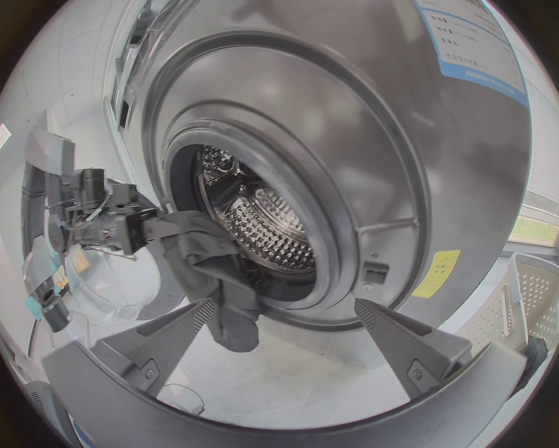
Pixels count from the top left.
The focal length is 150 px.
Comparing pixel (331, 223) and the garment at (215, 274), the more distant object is the garment at (215, 274).
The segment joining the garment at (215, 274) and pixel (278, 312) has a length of 0.186 meters.
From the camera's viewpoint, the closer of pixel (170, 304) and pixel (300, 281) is pixel (300, 281).
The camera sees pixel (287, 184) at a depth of 0.109 meters.
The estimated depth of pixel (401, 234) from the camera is 0.082 meters.
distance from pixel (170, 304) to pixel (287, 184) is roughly 0.498 meters
